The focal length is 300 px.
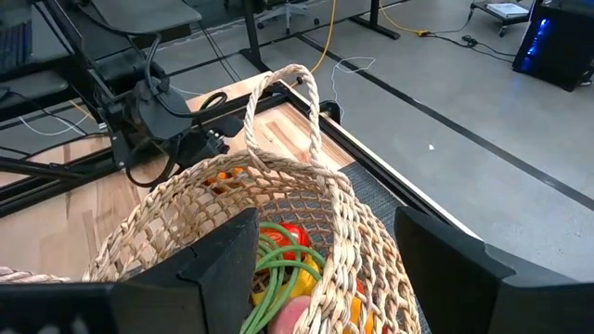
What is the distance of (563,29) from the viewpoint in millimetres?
2030

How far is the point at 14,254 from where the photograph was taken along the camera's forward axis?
52.2 cm

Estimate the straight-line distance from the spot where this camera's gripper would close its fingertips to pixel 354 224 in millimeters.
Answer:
162

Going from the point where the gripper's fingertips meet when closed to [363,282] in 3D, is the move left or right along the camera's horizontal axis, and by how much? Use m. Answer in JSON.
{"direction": "right", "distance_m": 0.039}

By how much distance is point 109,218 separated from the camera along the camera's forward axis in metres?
0.560

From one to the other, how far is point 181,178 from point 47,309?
0.355 meters

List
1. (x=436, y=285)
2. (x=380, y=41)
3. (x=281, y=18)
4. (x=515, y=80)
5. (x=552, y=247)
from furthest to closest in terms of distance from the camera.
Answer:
(x=281, y=18) > (x=380, y=41) > (x=515, y=80) > (x=552, y=247) > (x=436, y=285)

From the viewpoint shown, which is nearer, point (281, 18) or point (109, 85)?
point (109, 85)

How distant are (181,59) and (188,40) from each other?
428 mm

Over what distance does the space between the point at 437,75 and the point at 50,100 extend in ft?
8.043

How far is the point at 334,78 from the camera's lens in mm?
2488

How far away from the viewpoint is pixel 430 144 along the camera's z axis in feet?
6.118

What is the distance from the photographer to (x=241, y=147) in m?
0.650

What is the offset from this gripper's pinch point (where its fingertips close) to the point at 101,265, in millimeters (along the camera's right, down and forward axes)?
(-205, 77, 179)

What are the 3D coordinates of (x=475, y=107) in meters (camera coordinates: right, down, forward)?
(1.207, -0.417, 2.095)

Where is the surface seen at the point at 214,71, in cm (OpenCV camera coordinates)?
(-79.1, -85.2, 270.0)

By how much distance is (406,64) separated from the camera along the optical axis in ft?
8.409

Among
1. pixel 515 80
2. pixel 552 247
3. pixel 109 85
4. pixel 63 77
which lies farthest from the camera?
pixel 515 80

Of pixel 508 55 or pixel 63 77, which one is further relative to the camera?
pixel 508 55

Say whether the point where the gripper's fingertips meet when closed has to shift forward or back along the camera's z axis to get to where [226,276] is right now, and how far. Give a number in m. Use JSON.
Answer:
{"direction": "back", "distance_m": 0.038}

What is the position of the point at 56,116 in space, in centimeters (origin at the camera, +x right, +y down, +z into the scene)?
(-187.5, -38.2, 226.4)

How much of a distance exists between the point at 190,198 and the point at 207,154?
0.305ft

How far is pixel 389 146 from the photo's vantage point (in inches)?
74.21

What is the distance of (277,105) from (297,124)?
101 mm

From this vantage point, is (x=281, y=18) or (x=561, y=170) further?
(x=281, y=18)

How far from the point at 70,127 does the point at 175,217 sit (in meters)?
2.427

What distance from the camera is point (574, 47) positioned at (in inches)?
80.10
